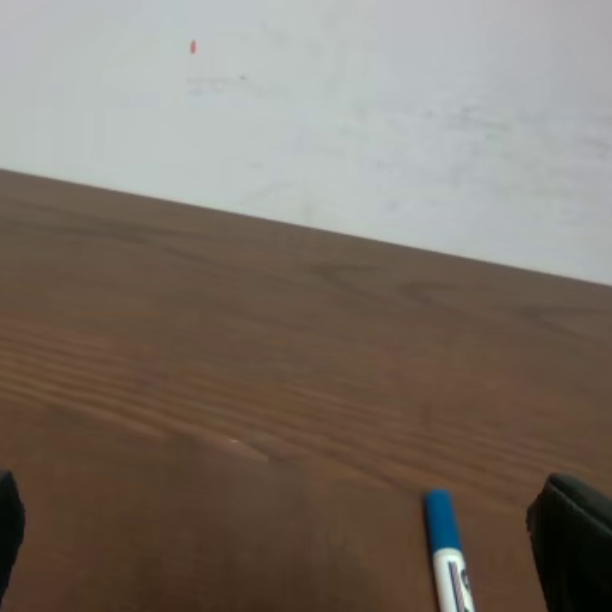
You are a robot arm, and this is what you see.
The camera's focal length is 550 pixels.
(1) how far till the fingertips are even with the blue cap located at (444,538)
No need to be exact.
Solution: 0.13 metres
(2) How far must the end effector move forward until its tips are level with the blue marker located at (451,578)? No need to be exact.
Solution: 0.10 metres
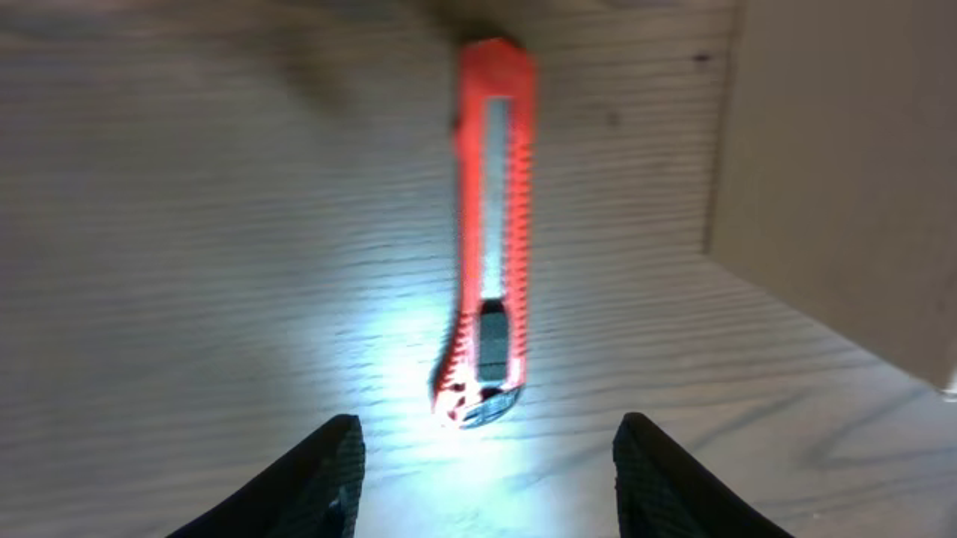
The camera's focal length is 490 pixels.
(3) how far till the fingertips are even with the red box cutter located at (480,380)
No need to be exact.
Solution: 0.08 metres
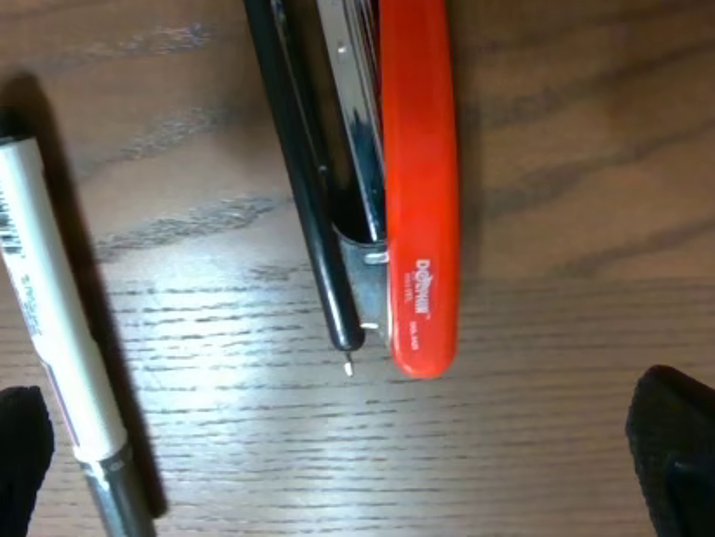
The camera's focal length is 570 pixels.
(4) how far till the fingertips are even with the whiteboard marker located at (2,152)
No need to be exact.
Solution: 0.06 metres
